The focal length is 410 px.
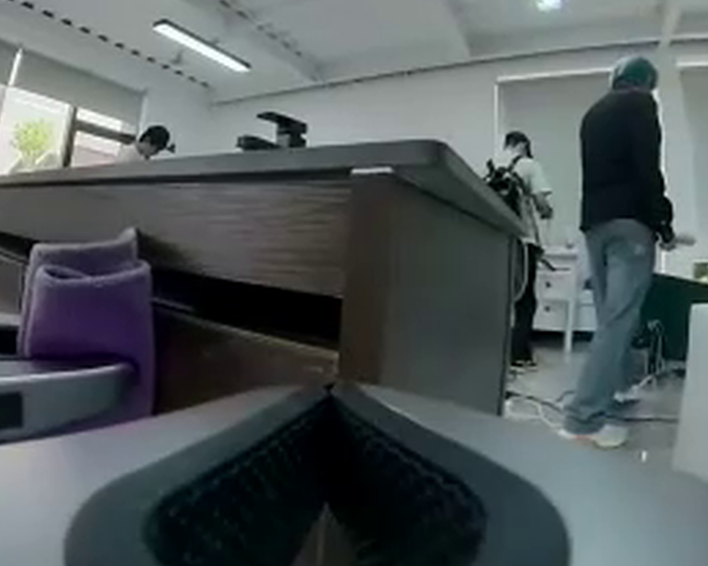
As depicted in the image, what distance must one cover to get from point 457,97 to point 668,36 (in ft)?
6.855

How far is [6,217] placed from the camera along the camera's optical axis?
0.377m

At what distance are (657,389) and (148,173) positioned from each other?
8.733 feet

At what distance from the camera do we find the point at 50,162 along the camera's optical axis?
12.395 ft

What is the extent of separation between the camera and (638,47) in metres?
3.088

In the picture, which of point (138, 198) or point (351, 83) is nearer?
point (138, 198)

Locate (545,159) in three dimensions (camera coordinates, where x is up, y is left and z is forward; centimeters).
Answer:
(111.8, -185.9, 367.3)

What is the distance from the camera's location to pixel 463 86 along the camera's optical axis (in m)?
3.864

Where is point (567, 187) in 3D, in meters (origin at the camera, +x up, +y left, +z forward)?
(0.834, -2.028, 3.620)

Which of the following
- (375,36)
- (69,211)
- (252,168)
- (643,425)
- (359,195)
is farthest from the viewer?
(375,36)

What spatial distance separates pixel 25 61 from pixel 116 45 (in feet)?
3.616

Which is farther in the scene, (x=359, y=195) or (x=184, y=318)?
(x=184, y=318)

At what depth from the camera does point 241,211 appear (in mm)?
203

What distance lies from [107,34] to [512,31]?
4402 mm

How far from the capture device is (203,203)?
0.217 m

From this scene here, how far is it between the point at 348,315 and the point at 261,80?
5.171 metres

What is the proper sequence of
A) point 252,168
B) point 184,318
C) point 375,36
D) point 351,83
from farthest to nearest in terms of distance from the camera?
point 351,83, point 375,36, point 184,318, point 252,168

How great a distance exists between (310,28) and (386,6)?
2.811 feet

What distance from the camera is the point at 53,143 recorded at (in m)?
3.784

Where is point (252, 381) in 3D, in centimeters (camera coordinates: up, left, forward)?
(-5.0, 4.9, 20.5)

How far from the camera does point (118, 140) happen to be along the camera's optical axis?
4376mm

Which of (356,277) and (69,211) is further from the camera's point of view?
(69,211)

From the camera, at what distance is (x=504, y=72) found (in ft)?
12.075
